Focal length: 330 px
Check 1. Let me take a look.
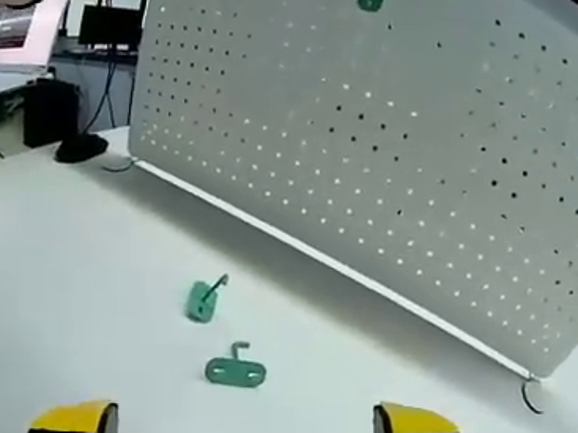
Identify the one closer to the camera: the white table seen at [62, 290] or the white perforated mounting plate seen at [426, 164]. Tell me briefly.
The white table is closest.
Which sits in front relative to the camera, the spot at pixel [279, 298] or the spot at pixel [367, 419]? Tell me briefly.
Pretty sure it's the spot at pixel [367, 419].
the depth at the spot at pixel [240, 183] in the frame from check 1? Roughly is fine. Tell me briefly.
Its depth is about 43 centimetres.
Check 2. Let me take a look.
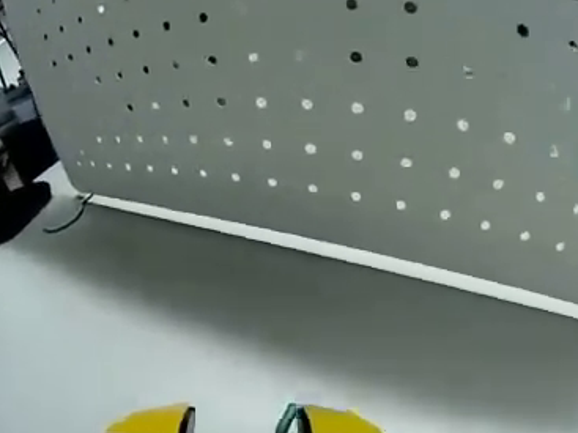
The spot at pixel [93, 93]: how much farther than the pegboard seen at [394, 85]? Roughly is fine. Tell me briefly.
7 centimetres.
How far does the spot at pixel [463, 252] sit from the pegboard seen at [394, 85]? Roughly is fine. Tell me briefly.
Approximately 10 centimetres.
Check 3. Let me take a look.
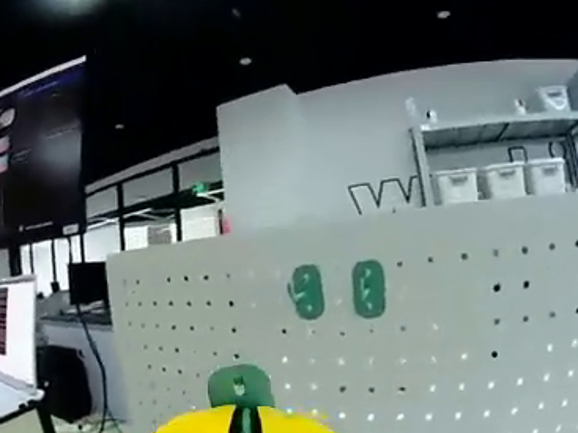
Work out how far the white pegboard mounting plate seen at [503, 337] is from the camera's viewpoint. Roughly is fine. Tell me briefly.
Looks like 21 centimetres.
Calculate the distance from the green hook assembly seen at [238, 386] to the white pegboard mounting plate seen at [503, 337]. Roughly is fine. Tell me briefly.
Straight line: 21 centimetres.
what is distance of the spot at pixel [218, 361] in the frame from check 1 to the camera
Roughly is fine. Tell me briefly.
Its depth is about 22 centimetres.
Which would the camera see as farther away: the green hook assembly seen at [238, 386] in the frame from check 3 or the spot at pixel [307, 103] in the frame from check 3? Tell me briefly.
I think the spot at pixel [307, 103] in the frame from check 3.
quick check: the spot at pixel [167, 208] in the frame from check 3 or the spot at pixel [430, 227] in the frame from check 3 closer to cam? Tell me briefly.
Pretty sure it's the spot at pixel [430, 227] in the frame from check 3.
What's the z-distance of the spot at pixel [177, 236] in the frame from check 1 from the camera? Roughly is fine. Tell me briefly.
The spot at pixel [177, 236] in the frame from check 1 sits about 37 centimetres away.
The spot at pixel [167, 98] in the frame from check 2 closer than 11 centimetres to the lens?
no
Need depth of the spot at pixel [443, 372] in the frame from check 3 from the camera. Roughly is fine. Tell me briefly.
Depth: 22 centimetres.
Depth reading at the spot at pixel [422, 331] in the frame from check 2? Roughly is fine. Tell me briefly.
17 centimetres.
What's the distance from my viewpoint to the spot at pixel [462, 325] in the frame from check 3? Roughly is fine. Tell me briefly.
Depth: 22 centimetres.
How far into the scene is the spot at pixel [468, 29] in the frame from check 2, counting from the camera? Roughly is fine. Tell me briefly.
I'd say 11 centimetres.
